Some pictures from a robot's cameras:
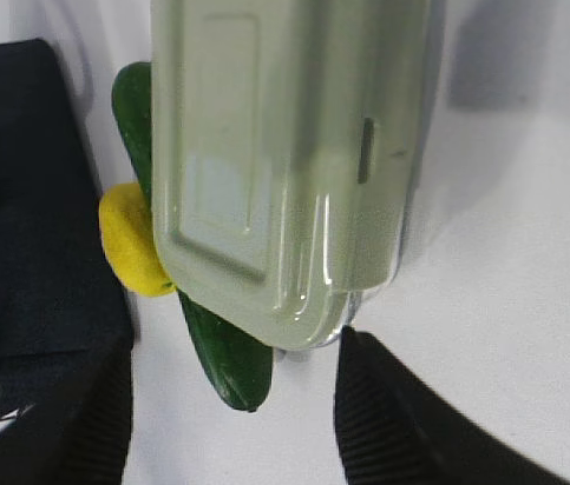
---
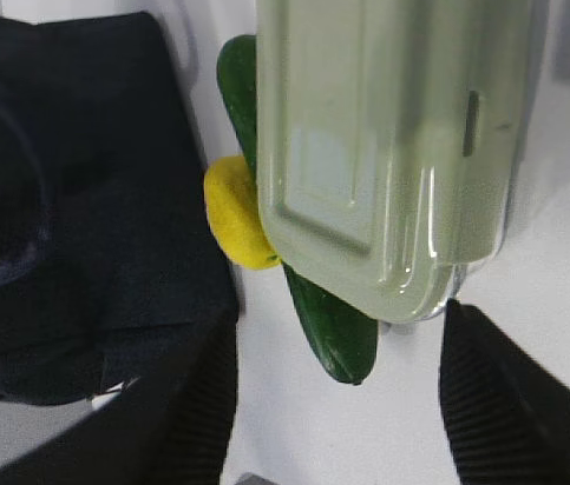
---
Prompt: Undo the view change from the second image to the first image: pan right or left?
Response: left

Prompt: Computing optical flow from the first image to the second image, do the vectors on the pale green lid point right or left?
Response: right

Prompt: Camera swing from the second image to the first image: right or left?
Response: right

